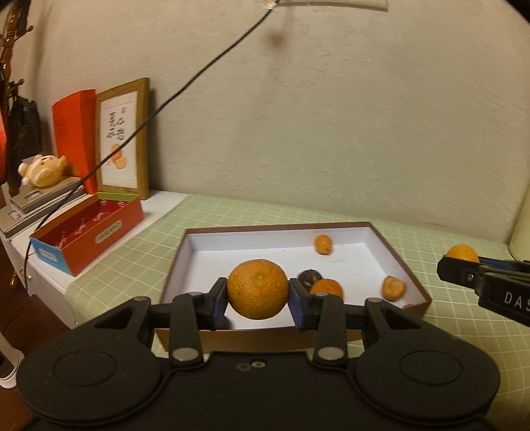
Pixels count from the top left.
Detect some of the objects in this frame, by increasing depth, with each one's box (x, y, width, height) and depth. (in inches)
- dark round fruit: [297, 269, 26, 23], 12.7 in
- white shallow box: [160, 222, 271, 130], 15.5 in
- red box: [30, 193, 113, 83], 17.5 in
- wooden picture frame: [95, 78, 55, 122], 23.0 in
- red box: [52, 90, 46, 104], 23.3 in

